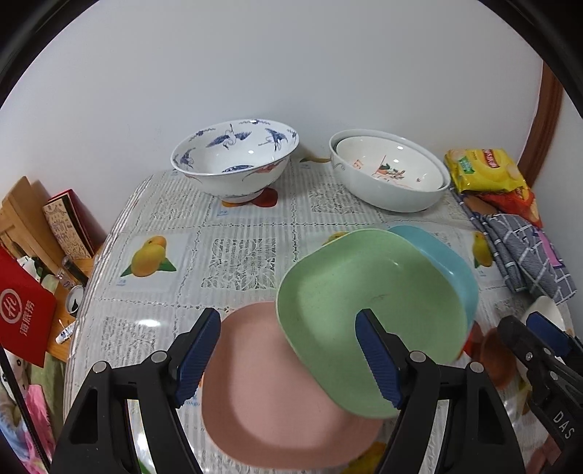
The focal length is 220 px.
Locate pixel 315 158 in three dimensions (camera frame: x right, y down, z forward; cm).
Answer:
(5.2, -18.0, 39.5)

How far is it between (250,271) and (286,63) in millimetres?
327

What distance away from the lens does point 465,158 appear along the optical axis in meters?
0.305

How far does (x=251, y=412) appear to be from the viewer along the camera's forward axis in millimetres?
151

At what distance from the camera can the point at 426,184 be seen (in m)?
0.306

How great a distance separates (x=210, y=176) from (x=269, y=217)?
0.321ft

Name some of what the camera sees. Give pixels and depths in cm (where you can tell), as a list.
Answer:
- folded checked cloth (525, 248)
- blue plate (443, 263): 22.5 cm
- blue-crane bowl (235, 159): 34.7 cm
- green plate (340, 286): 19.0 cm
- pink plate (262, 394): 16.1 cm
- red bag (26, 317)

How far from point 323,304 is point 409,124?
15.42 inches

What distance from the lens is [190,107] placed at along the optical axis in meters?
0.305

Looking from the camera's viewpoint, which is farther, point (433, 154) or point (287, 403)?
point (433, 154)

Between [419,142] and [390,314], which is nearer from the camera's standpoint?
[390,314]

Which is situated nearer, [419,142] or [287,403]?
[287,403]

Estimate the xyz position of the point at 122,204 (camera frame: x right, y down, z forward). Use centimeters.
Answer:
(-41.3, -12.4, 43.8)

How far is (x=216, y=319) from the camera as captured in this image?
0.102m

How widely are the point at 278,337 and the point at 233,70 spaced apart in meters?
0.387

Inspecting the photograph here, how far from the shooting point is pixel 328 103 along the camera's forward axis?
31.9cm

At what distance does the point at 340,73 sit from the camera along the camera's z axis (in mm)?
275

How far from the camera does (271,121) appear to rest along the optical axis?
1.042 ft
